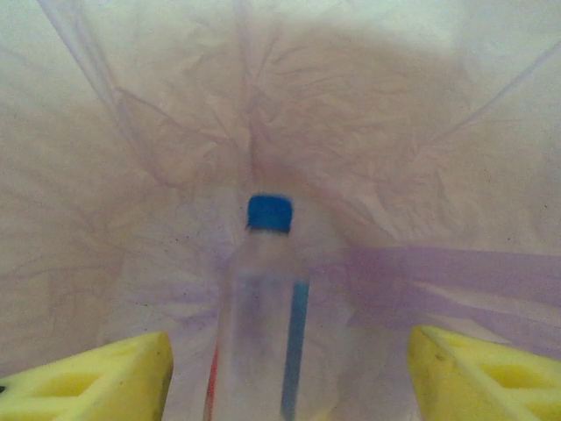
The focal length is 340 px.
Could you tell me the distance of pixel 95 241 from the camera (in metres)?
0.23

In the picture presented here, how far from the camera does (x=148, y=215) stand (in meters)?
0.26

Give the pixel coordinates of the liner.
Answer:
(394, 132)

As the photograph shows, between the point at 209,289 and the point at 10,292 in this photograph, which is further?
the point at 209,289

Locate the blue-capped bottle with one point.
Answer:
(264, 299)

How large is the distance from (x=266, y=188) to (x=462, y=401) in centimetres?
21.2

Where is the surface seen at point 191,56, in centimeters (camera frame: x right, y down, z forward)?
(-3.7, -6.2, 13.7)

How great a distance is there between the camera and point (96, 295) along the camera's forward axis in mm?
243

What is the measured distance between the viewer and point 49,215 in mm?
189

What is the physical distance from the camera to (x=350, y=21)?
0.350ft

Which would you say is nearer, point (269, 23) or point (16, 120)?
point (269, 23)

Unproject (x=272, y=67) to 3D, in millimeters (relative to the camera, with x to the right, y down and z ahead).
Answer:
(-4, -59, 139)

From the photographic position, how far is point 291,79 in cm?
14.4

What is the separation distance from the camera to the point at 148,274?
0.835 feet

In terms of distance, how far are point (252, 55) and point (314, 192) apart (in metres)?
0.13

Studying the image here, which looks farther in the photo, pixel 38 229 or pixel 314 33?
pixel 38 229

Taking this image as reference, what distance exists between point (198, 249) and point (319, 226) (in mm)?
95

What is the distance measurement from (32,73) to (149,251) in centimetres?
15.4

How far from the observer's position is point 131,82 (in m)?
0.15
